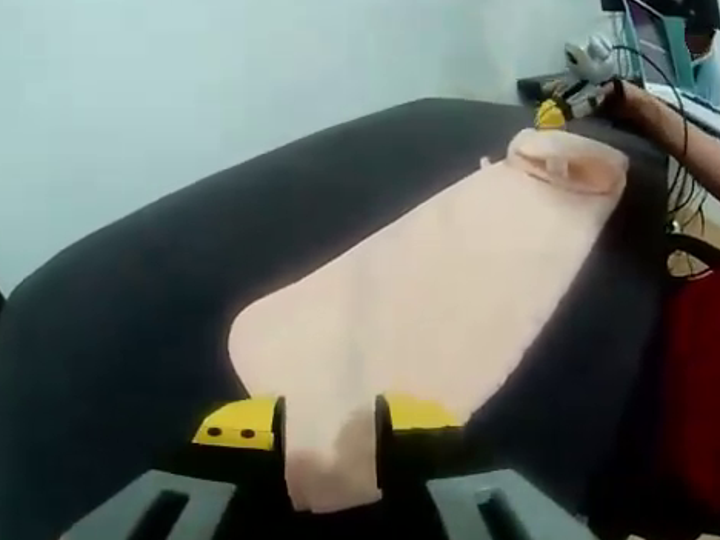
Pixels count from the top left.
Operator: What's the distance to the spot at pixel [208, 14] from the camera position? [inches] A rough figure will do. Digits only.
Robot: 17
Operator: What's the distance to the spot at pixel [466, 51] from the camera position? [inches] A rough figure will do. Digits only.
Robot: 36
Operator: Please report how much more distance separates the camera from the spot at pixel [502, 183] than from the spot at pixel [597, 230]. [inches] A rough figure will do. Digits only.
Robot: 4
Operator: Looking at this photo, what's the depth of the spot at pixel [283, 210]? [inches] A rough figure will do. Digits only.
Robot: 15
